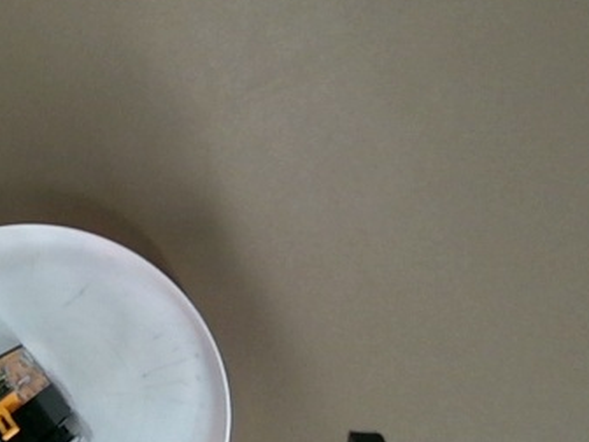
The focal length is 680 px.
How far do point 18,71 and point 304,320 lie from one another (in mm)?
184

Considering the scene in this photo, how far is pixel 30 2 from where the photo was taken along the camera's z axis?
0.990 feet

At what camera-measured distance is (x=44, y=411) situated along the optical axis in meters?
0.298

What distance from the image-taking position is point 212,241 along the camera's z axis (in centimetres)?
32.9

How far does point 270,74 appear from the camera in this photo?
32.2 centimetres

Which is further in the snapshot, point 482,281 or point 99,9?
point 482,281

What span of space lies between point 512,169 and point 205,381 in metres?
0.181

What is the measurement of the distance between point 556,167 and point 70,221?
0.236 m

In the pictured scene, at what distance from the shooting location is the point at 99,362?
0.328m

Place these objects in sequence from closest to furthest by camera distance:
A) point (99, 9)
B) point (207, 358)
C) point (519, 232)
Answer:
point (99, 9) < point (207, 358) < point (519, 232)

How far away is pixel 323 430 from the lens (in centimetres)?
35.0

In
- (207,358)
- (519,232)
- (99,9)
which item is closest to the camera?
(99,9)

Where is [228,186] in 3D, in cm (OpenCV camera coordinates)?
(-3.2, -1.7, 32.6)

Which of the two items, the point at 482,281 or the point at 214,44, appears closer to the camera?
the point at 214,44

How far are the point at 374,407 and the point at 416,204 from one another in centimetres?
10.4

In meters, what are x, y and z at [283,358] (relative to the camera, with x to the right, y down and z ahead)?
(-0.007, 0.068, 0.342)

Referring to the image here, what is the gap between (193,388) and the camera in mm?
335

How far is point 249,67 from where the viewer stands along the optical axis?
320mm

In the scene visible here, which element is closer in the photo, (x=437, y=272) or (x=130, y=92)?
(x=130, y=92)

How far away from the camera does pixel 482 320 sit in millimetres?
352

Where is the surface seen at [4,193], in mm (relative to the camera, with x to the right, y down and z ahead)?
(-140, -13, 312)

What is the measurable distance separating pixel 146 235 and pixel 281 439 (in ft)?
0.406

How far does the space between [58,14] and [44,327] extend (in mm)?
151
